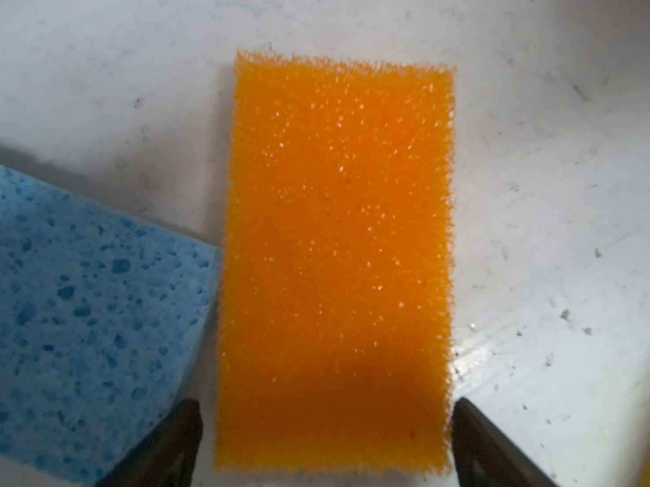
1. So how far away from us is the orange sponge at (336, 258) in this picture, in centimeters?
About 9.2 centimeters.
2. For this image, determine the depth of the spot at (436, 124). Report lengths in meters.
The depth is 0.095 meters.
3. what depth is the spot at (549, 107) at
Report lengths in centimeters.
About 11.5 centimeters.
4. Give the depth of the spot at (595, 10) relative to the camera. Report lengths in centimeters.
Roughly 11.8 centimeters.
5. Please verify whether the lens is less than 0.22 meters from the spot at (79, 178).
yes
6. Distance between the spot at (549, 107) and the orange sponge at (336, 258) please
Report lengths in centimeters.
Just about 10.0 centimeters.
